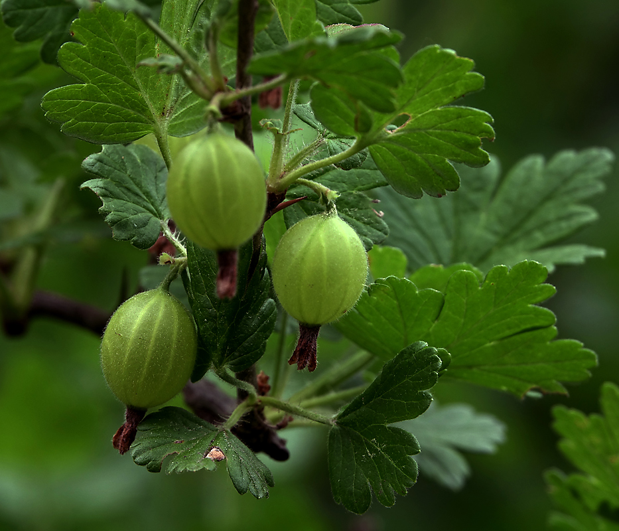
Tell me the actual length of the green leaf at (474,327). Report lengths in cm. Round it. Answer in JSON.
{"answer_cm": 4}
